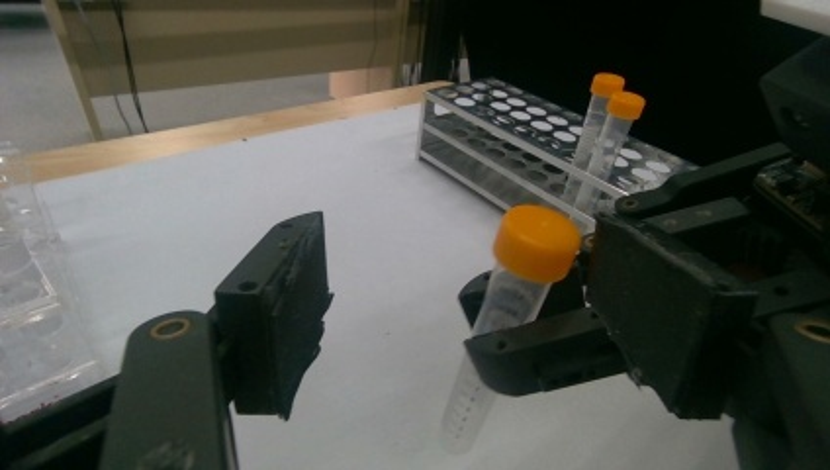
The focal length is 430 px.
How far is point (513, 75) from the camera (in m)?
1.38
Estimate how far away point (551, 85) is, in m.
1.26
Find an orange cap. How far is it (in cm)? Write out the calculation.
Position in the image: (537, 237)
Endpoints: (499, 227), (572, 258)
Apparent size = sqrt((572 - 499)^2 + (258 - 227)^2) = 79 px
Actual size: about 2.0 cm
Depth = focal length * actual size / apparent size = 430 * 2.0 / 79 = 10.9 cm
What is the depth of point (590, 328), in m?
0.11
